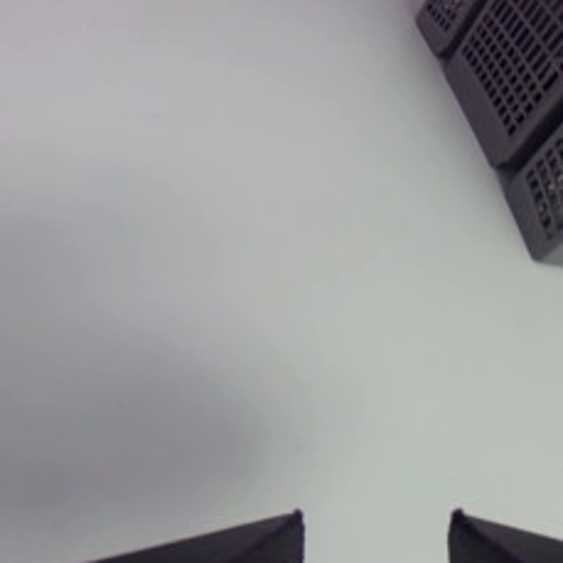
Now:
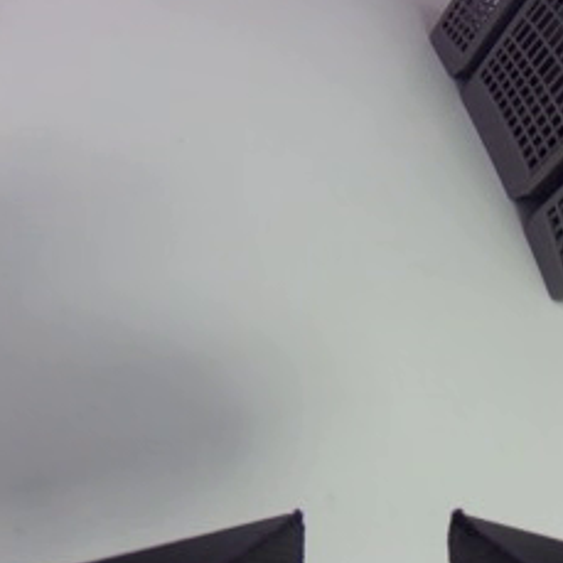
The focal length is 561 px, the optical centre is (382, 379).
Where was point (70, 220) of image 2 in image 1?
[64, 189]
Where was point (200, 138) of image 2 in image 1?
[188, 114]
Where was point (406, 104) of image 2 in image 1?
[389, 80]
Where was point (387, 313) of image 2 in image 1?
[369, 271]
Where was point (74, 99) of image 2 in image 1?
[69, 81]
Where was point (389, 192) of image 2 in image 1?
[371, 161]
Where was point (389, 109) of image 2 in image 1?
[372, 85]
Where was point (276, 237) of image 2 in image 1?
[261, 201]
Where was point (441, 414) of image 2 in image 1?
[423, 366]
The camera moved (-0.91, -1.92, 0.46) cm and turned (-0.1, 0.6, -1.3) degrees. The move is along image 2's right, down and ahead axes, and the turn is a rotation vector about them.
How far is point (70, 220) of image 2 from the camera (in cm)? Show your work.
In image 1: (64, 189)
Lens distortion: too large to triangulate
Depth by eye: about 18.7 cm
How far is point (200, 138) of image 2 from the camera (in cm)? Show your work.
In image 1: (188, 114)
Lens distortion: too large to triangulate
Depth by eye: about 22.3 cm
